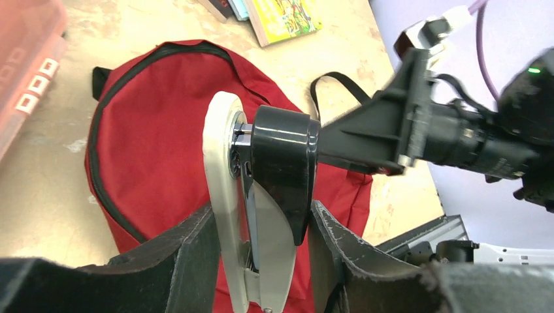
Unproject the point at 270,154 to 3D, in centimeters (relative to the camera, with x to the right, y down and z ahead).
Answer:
(-0.4, -0.1, 10.7)

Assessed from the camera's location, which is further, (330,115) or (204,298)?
(330,115)

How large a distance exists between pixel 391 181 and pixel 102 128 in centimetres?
59.0

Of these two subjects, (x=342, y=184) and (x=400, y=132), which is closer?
(x=400, y=132)

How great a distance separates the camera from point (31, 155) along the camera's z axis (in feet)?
1.027

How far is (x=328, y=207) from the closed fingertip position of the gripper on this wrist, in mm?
335

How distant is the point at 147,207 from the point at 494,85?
0.798 m

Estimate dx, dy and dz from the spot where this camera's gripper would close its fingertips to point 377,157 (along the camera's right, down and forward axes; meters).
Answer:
(0.087, -0.025, 0.084)

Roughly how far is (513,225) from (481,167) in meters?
0.606

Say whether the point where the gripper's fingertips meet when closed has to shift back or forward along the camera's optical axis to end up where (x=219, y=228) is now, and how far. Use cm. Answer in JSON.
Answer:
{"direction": "back", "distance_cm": 2.5}

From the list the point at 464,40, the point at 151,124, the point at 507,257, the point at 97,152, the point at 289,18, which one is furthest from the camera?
the point at 464,40

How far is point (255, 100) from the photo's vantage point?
0.475 metres

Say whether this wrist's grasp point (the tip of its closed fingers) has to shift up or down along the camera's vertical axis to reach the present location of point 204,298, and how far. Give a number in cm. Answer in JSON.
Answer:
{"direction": "down", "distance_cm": 2.6}

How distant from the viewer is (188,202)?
36.7 centimetres

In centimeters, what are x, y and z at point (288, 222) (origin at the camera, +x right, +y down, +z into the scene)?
(0.3, 2.9, 12.8)

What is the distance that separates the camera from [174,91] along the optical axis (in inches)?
14.92

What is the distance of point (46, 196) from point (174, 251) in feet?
1.076

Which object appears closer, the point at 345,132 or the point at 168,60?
the point at 345,132

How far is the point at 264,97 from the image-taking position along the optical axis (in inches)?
19.02

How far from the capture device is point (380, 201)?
62.4 centimetres

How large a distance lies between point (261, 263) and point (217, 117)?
8.1cm

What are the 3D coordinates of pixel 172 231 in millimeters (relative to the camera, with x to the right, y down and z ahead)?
(-37, 25, 96)

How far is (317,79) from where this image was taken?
606 millimetres

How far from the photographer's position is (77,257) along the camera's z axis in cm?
31.0

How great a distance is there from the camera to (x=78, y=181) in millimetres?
330

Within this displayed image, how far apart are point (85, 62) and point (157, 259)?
1.342 feet

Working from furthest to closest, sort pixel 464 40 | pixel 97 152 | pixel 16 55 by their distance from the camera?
pixel 464 40 > pixel 97 152 > pixel 16 55
